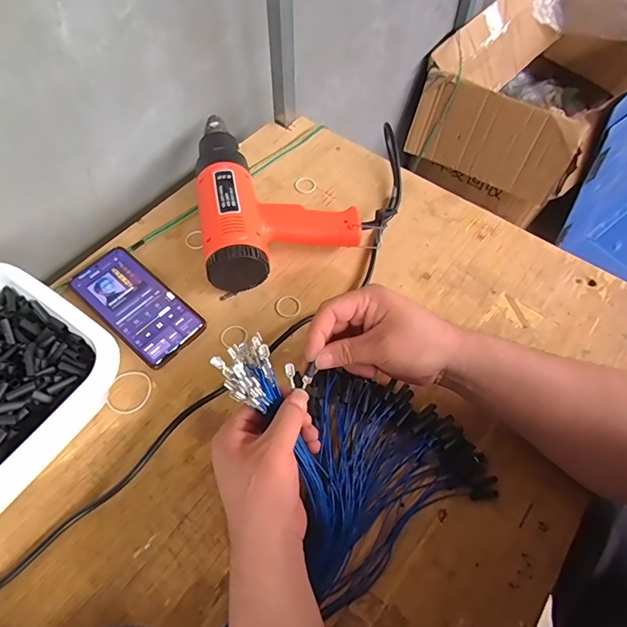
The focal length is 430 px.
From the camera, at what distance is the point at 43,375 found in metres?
0.385

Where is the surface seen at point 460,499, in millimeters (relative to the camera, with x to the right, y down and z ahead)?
(138, 174, 404)

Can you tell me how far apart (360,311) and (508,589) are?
270mm

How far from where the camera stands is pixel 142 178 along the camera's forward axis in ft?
2.072

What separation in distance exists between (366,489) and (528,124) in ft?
3.585

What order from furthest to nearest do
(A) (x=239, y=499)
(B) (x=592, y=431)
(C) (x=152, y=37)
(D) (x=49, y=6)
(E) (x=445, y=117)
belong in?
(E) (x=445, y=117), (C) (x=152, y=37), (D) (x=49, y=6), (B) (x=592, y=431), (A) (x=239, y=499)

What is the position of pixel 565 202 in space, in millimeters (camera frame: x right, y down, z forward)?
(747, -330, 1278)

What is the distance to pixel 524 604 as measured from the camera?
1.197 ft

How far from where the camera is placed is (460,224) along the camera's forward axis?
585mm

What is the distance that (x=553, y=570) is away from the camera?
379 millimetres

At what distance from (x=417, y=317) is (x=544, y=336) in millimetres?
211

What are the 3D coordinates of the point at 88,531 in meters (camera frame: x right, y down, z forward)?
(-0.202, 0.196, 0.388)

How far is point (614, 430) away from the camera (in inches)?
14.05

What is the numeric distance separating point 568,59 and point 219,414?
5.727 ft

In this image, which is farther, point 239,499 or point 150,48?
point 150,48

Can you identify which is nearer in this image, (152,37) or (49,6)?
(49,6)

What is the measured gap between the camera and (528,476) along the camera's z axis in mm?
409

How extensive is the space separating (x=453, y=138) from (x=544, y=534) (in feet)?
3.672

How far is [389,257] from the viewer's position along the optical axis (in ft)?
1.788

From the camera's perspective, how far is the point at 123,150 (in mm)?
581

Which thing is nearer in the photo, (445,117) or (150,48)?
(150,48)

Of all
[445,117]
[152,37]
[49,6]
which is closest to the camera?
[49,6]

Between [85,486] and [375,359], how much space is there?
0.298m
